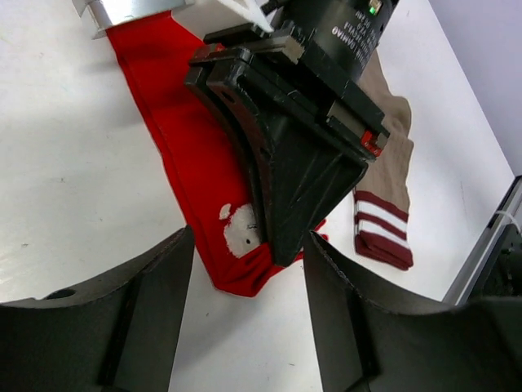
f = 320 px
(1) How far apart are the fingertips and the maroon-and-white cuff at <382, 233>?
Options: 7.2 inches | 3.9 inches | 1.1 inches | 2.1 inches
Solution: 7.2 inches
(2) Need the left-right offset of the red sock at <196, 156> wrt the fingertips.
Options: 1.4 inches left | 1.4 inches right
Solution: 1.4 inches left
(3) What is the depth gap between the gripper fingertips and the red sock at <196, 156>, along the approach direction only?
Options: 1.3 inches | 5.5 inches | 0.6 inches | 2.7 inches
Solution: 2.7 inches
